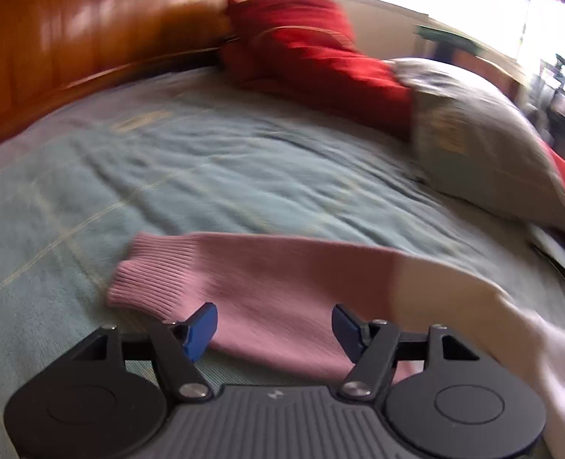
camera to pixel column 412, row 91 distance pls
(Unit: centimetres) 54 cm
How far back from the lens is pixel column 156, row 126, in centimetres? 42 cm
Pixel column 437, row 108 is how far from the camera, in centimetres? 47 cm
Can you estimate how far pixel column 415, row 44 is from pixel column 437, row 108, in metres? 1.45 m
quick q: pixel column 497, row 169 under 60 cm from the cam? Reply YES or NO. YES
